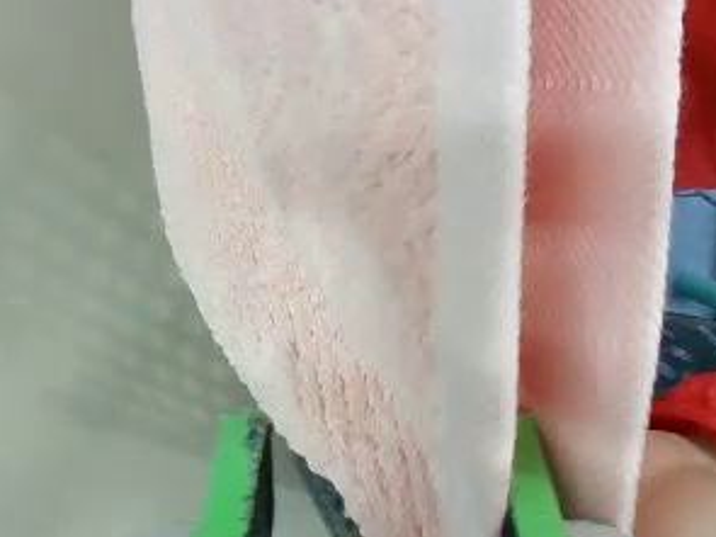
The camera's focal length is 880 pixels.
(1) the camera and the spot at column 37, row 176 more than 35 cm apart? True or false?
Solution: True
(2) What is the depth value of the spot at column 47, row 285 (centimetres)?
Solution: Roughly 49.8 cm
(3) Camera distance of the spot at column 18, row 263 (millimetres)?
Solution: Roughly 488 mm
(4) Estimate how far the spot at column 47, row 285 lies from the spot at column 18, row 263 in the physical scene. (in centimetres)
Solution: Roughly 2.2 cm
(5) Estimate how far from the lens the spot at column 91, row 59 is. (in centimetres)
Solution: Roughly 47.6 cm
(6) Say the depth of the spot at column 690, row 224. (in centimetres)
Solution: Roughly 206.2 cm
